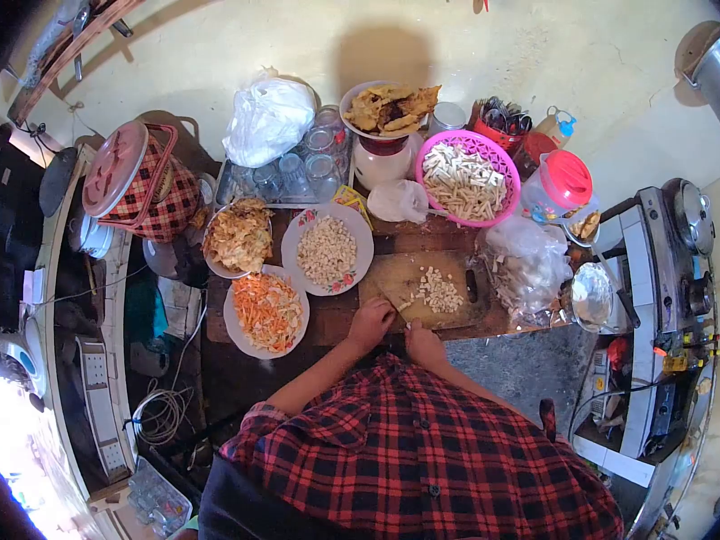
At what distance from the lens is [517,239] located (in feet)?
1.528

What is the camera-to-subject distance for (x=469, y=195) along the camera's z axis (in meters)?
0.607

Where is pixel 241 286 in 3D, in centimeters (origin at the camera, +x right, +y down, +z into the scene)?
(-27.6, 3.9, 60.8)

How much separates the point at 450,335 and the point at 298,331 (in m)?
0.342

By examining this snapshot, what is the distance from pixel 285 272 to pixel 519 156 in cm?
66.7

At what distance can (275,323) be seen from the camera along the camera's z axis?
597mm

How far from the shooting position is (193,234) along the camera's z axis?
2.479ft

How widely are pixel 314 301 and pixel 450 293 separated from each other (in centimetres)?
30.4

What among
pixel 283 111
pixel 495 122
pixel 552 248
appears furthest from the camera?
pixel 495 122

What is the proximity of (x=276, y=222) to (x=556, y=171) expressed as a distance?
0.657 metres

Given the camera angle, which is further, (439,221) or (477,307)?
(439,221)

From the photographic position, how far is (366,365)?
0.477 m

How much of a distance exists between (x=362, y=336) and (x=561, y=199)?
491 mm

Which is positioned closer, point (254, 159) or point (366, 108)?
point (366, 108)

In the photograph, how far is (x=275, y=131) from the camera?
0.504m

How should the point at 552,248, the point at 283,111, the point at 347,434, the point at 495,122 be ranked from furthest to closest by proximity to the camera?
1. the point at 495,122
2. the point at 283,111
3. the point at 552,248
4. the point at 347,434

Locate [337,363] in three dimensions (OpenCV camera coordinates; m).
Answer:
(-0.042, 0.172, 0.490)

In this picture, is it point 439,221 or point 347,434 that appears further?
point 439,221

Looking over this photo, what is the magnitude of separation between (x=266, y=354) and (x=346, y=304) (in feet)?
0.708

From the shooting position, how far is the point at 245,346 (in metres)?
0.578

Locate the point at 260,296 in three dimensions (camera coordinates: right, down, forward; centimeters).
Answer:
(-22.6, 6.0, 60.2)

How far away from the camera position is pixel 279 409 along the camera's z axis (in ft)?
1.251

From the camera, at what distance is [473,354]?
1334 millimetres
